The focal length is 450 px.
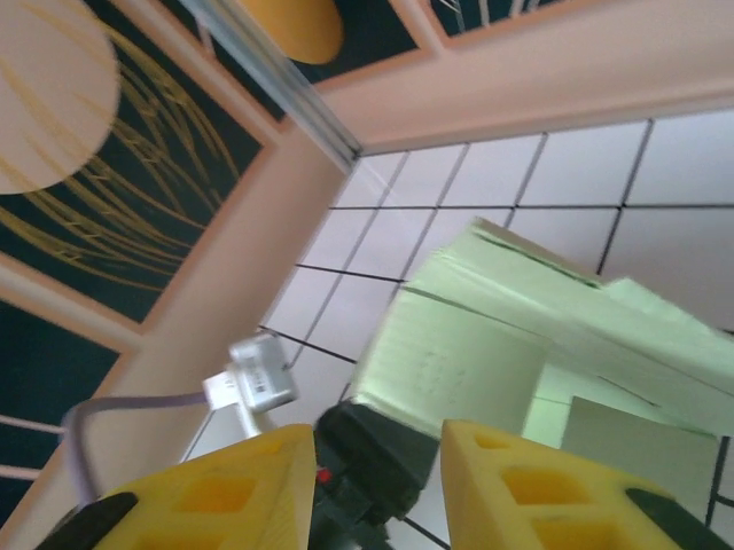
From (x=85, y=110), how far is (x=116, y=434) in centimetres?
40.0

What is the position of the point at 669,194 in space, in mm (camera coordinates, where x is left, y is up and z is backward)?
(-242, 68, -359)

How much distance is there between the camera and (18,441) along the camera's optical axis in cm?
51.4

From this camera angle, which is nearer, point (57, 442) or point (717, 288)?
point (717, 288)

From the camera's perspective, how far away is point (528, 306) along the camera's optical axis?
0.397ft

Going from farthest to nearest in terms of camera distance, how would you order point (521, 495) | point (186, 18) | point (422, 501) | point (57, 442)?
point (186, 18) > point (57, 442) > point (422, 501) > point (521, 495)

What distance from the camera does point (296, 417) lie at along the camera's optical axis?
1.586 feet

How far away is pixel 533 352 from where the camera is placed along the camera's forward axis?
133mm

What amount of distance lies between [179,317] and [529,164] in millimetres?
481

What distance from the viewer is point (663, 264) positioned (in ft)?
1.089

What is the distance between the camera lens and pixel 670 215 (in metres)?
0.348

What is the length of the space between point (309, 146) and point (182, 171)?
0.208 m

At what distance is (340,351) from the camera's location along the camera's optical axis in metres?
0.498

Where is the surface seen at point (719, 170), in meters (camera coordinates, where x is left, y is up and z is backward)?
(-0.270, 0.084, -0.343)

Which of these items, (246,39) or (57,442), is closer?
(57,442)

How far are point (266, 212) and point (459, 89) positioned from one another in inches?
12.82

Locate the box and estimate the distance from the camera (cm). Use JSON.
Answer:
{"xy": [482, 345], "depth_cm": 13.1}

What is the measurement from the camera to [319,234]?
0.656 m
